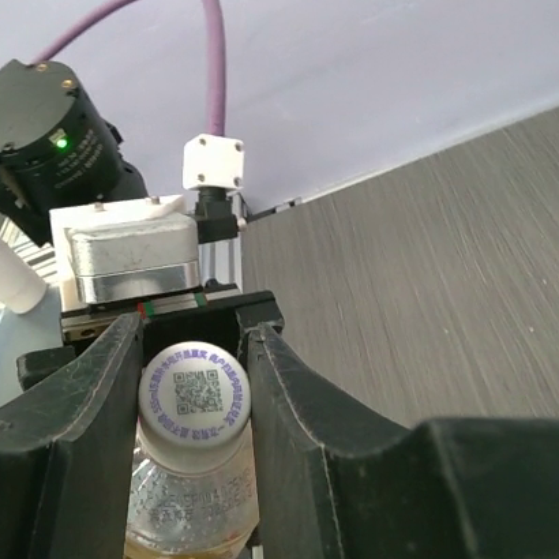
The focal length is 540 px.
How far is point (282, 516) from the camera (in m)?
0.081
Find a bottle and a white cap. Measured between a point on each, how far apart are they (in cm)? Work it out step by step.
Bottle: pixel (192, 509), depth ≈ 14.8 cm
White cap: pixel (195, 393), depth ≈ 12.9 cm
Difference in the image plane ≈ 3.7 cm
Depth difference = 14.8 - 12.9 = 1.9 cm
Total distance = √(difference in the image plane² + depth difference²) = √(3.7² + 1.9²) = 4.2 cm
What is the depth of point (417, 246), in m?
0.604
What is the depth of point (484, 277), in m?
0.537
